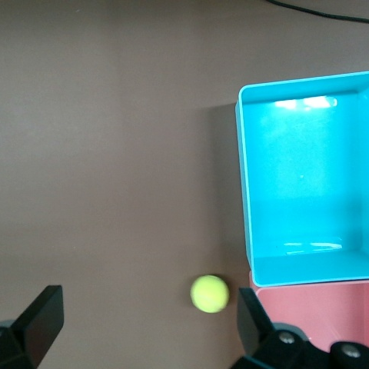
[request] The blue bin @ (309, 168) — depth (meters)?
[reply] About 0.542 m.
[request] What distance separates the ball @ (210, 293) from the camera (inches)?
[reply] The ball @ (210, 293) sits about 21.5 in away.
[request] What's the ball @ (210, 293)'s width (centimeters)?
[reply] About 7.6 cm across.
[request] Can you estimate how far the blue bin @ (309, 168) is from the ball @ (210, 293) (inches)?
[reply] About 11.5 in apart.
